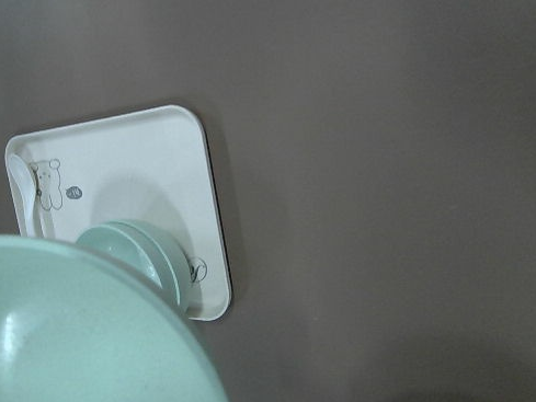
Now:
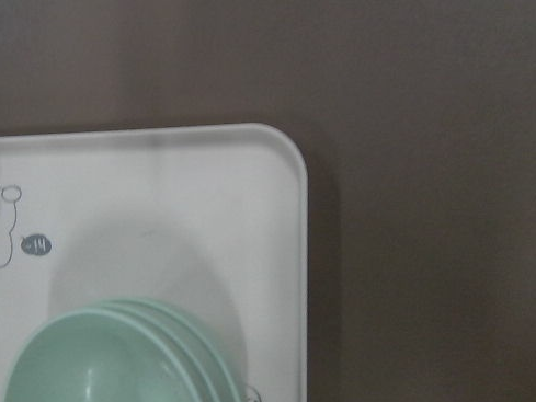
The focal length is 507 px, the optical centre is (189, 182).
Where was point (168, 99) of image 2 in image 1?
[126, 93]
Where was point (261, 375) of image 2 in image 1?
[201, 252]
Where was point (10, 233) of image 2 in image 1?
[59, 188]
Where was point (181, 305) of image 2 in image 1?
[155, 218]
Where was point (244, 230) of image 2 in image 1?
[180, 169]
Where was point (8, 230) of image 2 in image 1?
[57, 186]
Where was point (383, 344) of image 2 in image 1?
[258, 225]
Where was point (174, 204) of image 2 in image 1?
[141, 158]
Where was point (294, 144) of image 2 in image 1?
[193, 114]
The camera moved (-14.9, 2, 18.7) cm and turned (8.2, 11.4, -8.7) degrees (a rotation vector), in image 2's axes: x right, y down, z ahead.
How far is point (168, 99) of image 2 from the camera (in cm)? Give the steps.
In image 1: (126, 93)
Lens distortion: small
Without the rotation = (126, 93) rotated by (-8.2, -11.4, 8.7) degrees = (31, 148)
Shift in x = 31 - 168 = -137 px
Pixels from centre = 31 - 189 = -158 px
Depth = (focal length * move right - pixels from centre * move ahead) / shift = (507 * (-14.9) - (-158) * 18.7) / (-137) = (-7554.3 - (-2954.6)) / (-137) = -4599.7 / (-137) = 33.6 cm
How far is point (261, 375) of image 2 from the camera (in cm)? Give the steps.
In image 1: (201, 252)
Lens distortion: small
Without the rotation = (201, 252) rotated by (-8.2, -11.4, 8.7) degrees = (81, 323)
Shift in x = 81 - 261 = -180 px
Pixels from centre = 81 - 189 = -108 px
Depth = (focal length * move right - pixels from centre * move ahead) / shift = (507 * (-14.9) - (-108) * 18.7) / (-180) = (-7554.3 - (-2019.6)) / (-180) = -5534.7 / (-180) = 30.7 cm
